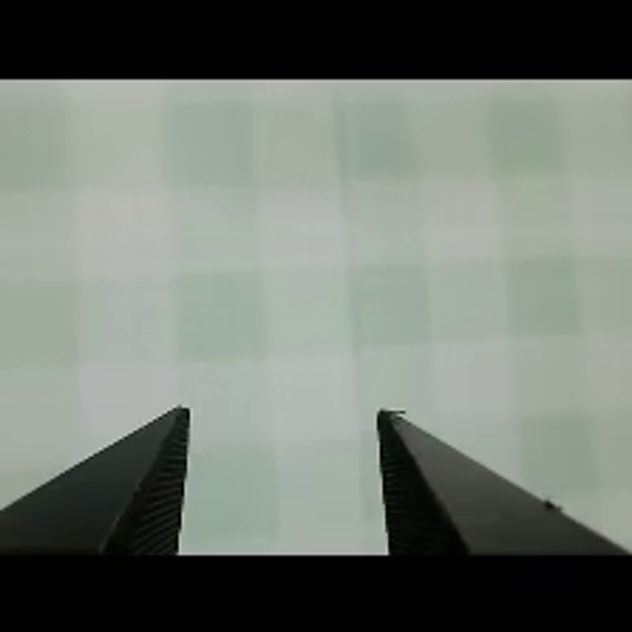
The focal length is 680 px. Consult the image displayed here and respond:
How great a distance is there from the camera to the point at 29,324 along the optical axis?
0.282m

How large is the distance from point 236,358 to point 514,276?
0.142 metres

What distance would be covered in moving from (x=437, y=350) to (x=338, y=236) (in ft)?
0.232

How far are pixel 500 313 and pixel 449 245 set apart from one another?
1.62 inches

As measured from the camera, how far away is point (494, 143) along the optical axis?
0.343m

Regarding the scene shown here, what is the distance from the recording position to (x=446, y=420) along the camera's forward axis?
0.319m

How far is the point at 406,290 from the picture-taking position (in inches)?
12.70

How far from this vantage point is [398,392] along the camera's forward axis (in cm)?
31.5

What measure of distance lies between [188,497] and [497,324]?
0.542ft

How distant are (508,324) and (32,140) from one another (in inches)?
9.18

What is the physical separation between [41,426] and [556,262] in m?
0.253

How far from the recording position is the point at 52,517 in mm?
75

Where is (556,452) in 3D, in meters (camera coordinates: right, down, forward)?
(0.116, 0.065, 0.330)

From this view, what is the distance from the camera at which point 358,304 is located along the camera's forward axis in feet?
1.038

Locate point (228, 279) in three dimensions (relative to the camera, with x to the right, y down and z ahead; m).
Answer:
(-0.039, -0.016, 0.304)

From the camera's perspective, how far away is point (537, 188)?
13.57 inches

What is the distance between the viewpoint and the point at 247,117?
315 mm

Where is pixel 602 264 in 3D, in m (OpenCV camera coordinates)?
(0.144, -0.026, 0.348)
